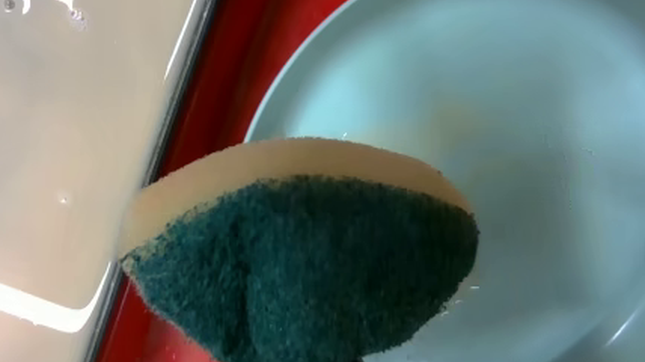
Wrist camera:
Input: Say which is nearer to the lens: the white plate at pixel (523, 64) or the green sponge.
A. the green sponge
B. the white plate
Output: A
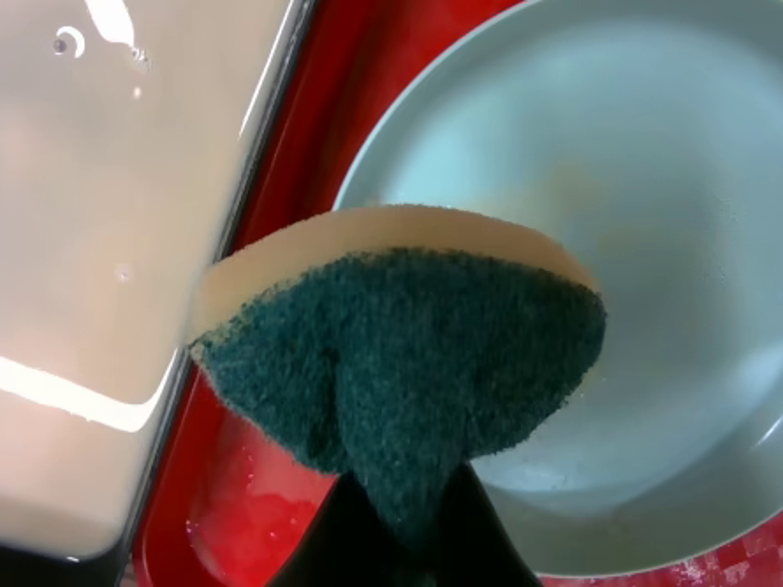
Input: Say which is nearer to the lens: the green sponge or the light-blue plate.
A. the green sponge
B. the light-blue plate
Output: A
